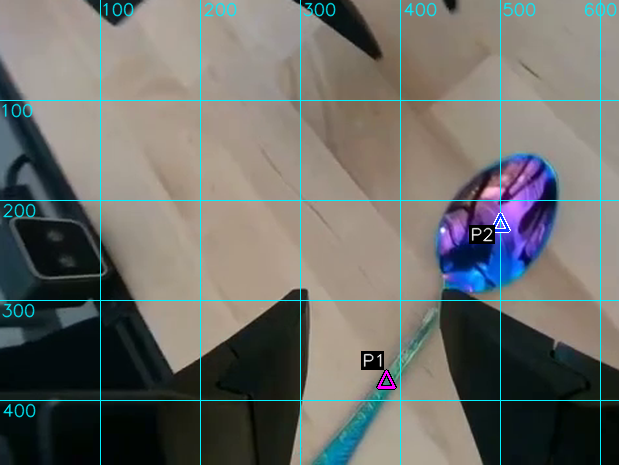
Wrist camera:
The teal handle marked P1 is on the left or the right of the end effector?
Easy: right.
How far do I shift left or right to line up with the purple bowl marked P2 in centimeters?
Approximately 5.4 cm right.
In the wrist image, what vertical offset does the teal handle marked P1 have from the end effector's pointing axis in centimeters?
Estimate: 8.1 cm down.
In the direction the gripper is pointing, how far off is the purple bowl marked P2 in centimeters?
Approximately 6.7 cm.
